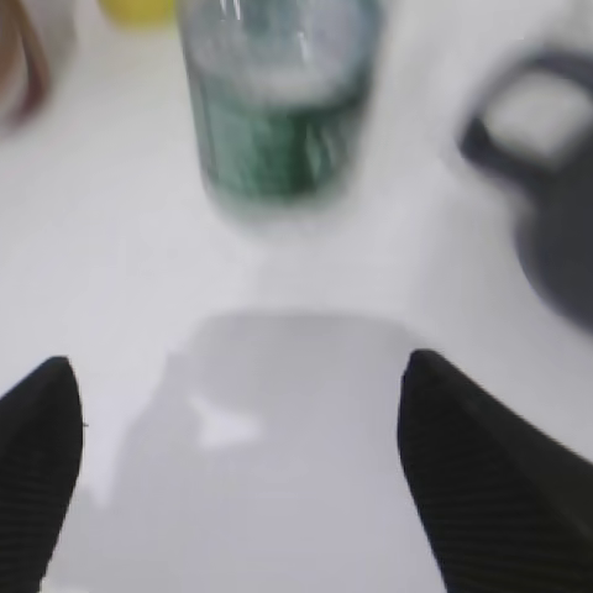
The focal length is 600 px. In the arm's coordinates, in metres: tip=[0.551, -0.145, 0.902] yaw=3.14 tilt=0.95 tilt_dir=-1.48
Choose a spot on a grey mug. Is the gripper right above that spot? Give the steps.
Grey mug: pixel (581, 222)
Where the gripper would land: (270, 473)
Error right in the image ≈ 0.095 m
Error up in the image ≈ 0.061 m
Image right, in the arm's axes = (cos(yaw), sin(yaw)) = (cos(3.14), sin(3.14)) = (-1.000, 0.002)
Image up, in the arm's axes = (-sin(yaw), cos(yaw)) = (-0.002, -1.000)
Move = error right * image right + error up * image up = 0.095 * (-1.000, 0.002) + 0.061 * (-0.002, -1.000) = (-0.095, -0.061) m
New position = tip + move = (0.551, -0.145) + (-0.095, -0.061) = (0.456, -0.206) m
Length of the move = sqrt((-0.095)^2 + (-0.061)^2) = 0.113 m
Lined up (within 0.02 m)? 0.113 >= 0.02, so no
